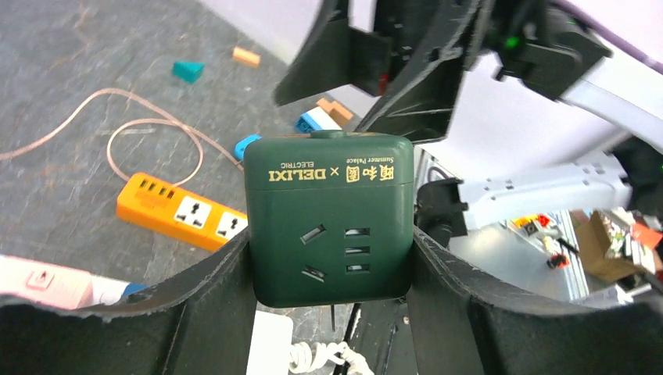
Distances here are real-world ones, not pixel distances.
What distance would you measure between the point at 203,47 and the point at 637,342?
70.8 centimetres

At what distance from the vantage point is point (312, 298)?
113 millimetres

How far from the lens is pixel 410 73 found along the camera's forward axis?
21.2 centimetres

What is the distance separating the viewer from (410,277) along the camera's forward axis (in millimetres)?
118

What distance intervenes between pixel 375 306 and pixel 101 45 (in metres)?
0.569

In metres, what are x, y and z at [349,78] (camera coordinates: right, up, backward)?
(0.012, 0.102, -0.311)

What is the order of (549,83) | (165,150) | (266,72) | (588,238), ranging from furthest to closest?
1. (588,238)
2. (266,72)
3. (165,150)
4. (549,83)

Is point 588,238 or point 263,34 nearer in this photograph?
point 263,34

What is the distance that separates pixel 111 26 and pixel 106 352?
65.4cm

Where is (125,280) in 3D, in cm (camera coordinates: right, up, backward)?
(-22.4, -9.7, -35.4)

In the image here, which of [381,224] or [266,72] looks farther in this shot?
[266,72]

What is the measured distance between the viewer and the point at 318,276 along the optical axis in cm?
11.2

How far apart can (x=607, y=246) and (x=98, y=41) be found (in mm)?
3079

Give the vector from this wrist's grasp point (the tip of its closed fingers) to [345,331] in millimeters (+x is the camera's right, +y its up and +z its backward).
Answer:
(14, -173, -302)

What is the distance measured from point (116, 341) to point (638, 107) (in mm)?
446

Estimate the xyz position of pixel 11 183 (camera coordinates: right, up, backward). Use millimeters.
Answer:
(-340, 5, -350)

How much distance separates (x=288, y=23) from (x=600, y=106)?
0.586 metres

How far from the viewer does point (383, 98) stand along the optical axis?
0.711ft

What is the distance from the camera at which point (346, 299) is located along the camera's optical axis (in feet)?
0.374

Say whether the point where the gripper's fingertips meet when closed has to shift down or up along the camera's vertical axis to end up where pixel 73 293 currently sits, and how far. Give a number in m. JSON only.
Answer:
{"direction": "down", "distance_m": 0.061}

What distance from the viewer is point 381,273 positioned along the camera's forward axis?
0.373ft

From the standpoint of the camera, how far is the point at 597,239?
2.497 m

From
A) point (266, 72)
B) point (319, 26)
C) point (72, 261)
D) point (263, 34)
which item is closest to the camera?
point (319, 26)

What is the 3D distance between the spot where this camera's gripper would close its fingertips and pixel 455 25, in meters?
0.144

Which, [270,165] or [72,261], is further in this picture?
[72,261]

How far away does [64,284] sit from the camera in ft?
0.833

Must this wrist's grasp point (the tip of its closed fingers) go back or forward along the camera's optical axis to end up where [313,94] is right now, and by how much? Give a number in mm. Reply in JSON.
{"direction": "forward", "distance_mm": 144}
